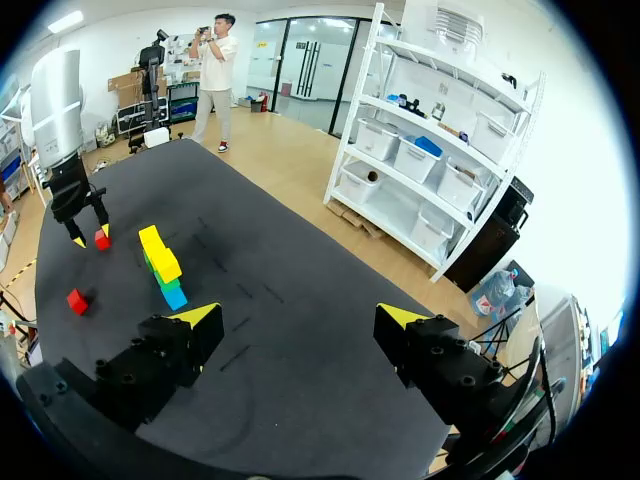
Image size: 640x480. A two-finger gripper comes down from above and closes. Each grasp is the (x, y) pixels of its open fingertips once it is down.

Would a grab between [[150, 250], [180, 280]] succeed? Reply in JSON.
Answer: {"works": false, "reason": "finger_hits_object"}

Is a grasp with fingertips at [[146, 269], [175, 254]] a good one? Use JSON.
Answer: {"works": true}

